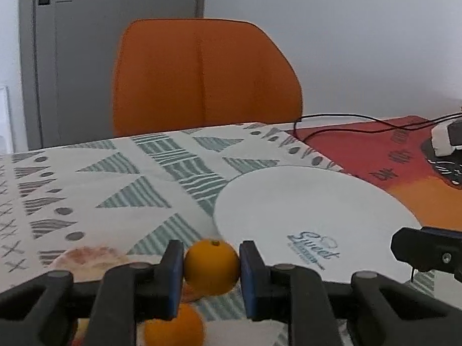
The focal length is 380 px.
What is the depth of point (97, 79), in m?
1.645
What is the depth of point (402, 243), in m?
0.184
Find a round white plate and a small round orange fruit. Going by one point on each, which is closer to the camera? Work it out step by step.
Round white plate: at (324, 221), depth ≈ 37.9 cm
Small round orange fruit: at (210, 261), depth ≈ 13.0 cm
Depths: 13.0 < 37.9
Answer: small round orange fruit
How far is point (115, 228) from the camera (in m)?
0.350
